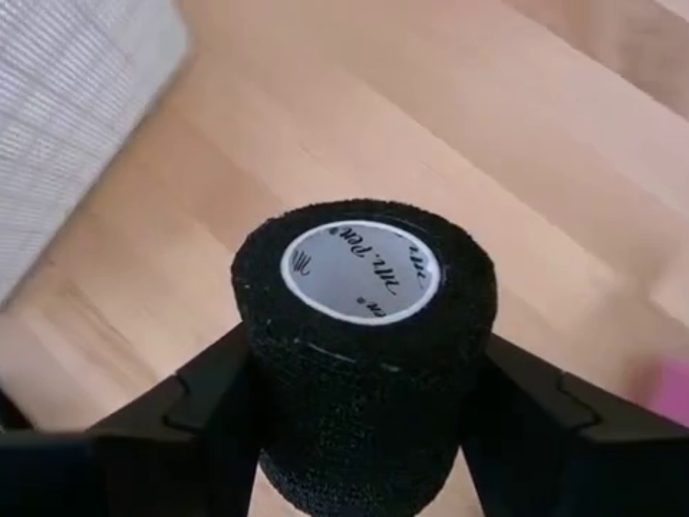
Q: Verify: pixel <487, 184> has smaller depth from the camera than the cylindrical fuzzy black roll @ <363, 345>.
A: nope
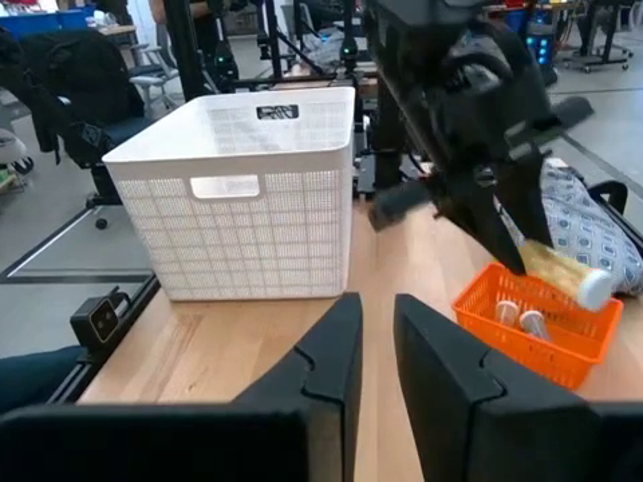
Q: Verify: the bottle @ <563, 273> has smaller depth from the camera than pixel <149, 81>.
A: yep
